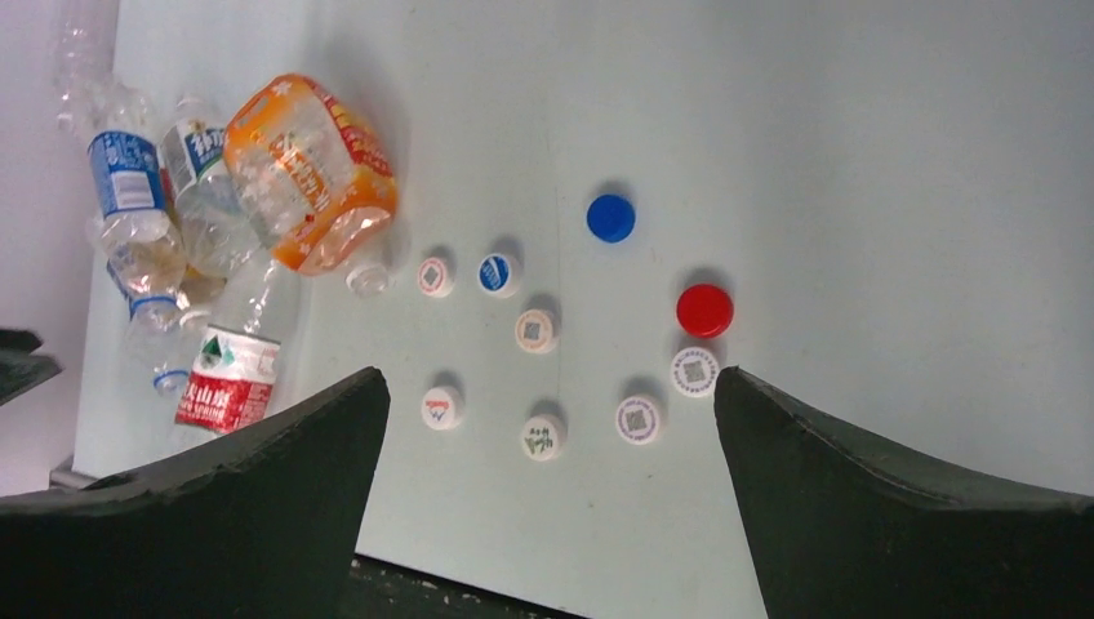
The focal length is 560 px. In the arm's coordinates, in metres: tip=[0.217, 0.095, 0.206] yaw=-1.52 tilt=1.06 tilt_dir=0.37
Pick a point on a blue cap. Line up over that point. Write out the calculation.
Blue cap: at (609, 218)
Where the gripper would land: (721, 368)
Error right in the picture ≈ -0.064 m
Error up in the picture ≈ 0.095 m
Picture right, in the arm's axes = (cos(yaw), sin(yaw)) = (cos(-1.52), sin(-1.52)) = (0.051, -0.999)
Picture up, in the arm's axes = (-sin(yaw), cos(yaw)) = (0.999, 0.051)
Move = error right × picture right + error up × picture up = -0.064 × (0.051, -0.999) + 0.095 × (0.999, 0.051) = (0.092, 0.069) m
Target = tip + move = (0.217, 0.095) + (0.092, 0.069) = (0.309, 0.164) m
Length of the move = √(0.092² + 0.069²) = 0.115 m
Already lined up (within 0.02 m)? 0.115 ≥ 0.02, so no
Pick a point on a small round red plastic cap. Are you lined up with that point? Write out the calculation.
Small round red plastic cap: at (705, 306)
Where the gripper would land: (721, 368)
Error right in the picture ≈ -0.006 m
Error up in the picture ≈ 0.035 m
Picture right, in the arm's axes = (cos(yaw), sin(yaw)) = (cos(-1.52), sin(-1.52)) = (0.051, -0.999)
Picture up, in the arm's axes = (-sin(yaw), cos(yaw)) = (0.999, 0.051)
Move = error right × picture right + error up × picture up = -0.006 × (0.051, -0.999) + 0.035 × (0.999, 0.051) = (0.035, 0.008) m
Target = tip + move = (0.217, 0.095) + (0.035, 0.008) = (0.252, 0.103) m
Length of the move = √(0.035² + 0.008²) = 0.036 m
Lined up (within 0.02 m)? 0.036 ≥ 0.02, so no
